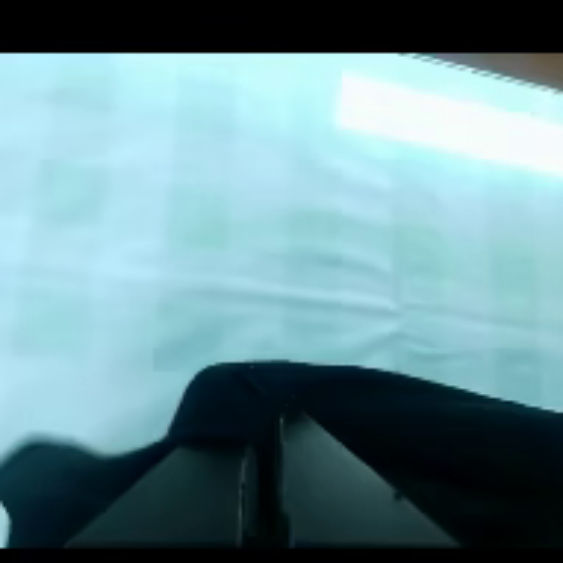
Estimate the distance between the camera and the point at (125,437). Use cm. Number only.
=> 39.1
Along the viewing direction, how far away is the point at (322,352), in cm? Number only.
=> 44.7
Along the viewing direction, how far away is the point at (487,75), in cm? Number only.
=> 56.3
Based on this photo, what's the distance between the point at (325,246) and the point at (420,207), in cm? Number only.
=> 8.2
